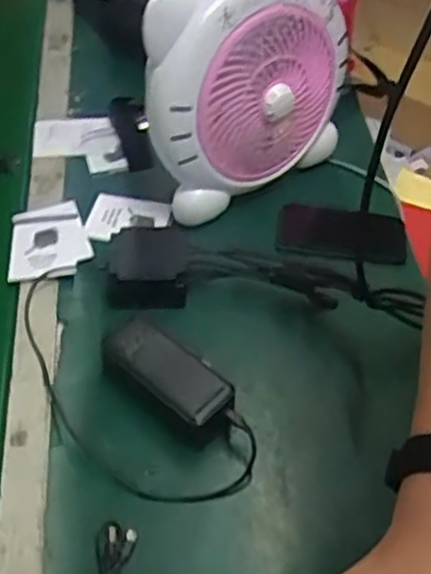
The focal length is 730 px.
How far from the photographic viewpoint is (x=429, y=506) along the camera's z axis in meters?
0.376

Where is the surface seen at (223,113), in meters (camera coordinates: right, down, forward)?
(0.008, -0.177, 0.748)

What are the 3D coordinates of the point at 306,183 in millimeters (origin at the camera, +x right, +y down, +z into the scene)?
(110, -125, 881)

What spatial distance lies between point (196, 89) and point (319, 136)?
0.206 meters

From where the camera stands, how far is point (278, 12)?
0.731 meters

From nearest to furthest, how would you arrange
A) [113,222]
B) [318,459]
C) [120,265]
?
1. [318,459]
2. [120,265]
3. [113,222]

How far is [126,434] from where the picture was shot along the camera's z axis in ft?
2.187

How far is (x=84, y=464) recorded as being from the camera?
0.646 metres

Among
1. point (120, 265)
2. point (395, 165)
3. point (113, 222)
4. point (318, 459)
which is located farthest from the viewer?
point (395, 165)

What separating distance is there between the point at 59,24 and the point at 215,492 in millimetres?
752

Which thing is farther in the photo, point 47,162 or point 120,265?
point 47,162

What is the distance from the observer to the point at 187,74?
707mm

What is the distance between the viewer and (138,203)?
0.857m

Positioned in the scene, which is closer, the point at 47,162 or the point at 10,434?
the point at 10,434

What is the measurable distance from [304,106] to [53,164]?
30.8 centimetres

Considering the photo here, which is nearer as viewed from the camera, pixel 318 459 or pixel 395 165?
pixel 318 459

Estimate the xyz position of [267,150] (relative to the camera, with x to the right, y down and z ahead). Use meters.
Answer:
(0.058, -0.152, 0.815)

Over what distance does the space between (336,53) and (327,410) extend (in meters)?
0.394

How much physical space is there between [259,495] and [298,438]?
0.069m

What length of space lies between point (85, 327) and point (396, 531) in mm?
433

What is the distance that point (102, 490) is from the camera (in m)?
0.630

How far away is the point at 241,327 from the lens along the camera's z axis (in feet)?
2.478

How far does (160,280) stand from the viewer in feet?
2.403
